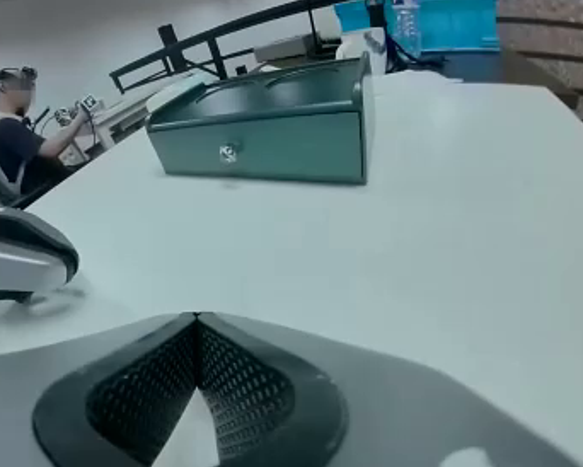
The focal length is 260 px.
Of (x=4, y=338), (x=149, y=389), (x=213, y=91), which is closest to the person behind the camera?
(x=149, y=389)

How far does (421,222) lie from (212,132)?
19.6 centimetres

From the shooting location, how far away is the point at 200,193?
0.854ft

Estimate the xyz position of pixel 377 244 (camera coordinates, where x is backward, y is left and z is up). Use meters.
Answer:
(-0.183, -0.058, -0.008)

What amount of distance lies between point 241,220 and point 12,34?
14.859ft

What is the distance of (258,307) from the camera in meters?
0.159

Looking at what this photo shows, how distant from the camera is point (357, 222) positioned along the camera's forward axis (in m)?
0.199

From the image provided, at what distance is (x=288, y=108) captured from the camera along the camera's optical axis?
197mm

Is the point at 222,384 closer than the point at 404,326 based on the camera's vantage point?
Yes

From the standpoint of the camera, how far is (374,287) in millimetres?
161

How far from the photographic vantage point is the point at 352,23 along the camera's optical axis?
0.579 m

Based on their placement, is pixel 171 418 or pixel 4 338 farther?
pixel 4 338

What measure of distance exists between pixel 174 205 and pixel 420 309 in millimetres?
231

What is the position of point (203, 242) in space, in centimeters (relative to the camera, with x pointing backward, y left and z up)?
(-20.5, 7.1, -0.9)

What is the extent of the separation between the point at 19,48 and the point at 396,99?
175.65 inches

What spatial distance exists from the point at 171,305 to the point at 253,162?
0.152m

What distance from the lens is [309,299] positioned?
0.526 feet

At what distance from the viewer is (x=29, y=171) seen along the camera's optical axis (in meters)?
0.721

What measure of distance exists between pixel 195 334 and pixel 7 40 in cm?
456.7

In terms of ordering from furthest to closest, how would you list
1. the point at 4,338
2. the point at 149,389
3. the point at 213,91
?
the point at 213,91
the point at 4,338
the point at 149,389

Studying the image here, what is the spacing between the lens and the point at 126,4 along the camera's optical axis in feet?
8.294

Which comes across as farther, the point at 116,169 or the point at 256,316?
the point at 116,169

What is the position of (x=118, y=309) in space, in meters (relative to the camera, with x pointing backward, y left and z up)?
(-0.162, 0.123, -0.062)
